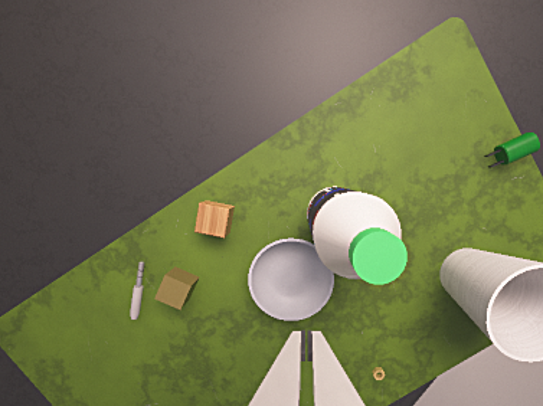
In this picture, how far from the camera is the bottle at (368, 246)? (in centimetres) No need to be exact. Around 16 centimetres.
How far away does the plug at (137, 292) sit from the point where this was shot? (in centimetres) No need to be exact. Around 37 centimetres.
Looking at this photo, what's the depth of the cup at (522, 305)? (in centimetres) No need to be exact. Around 29 centimetres.
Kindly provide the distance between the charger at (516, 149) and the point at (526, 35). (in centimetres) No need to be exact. Around 13 centimetres.
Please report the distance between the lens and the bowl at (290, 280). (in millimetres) Around 360 millimetres.
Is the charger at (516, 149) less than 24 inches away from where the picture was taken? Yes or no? Yes.
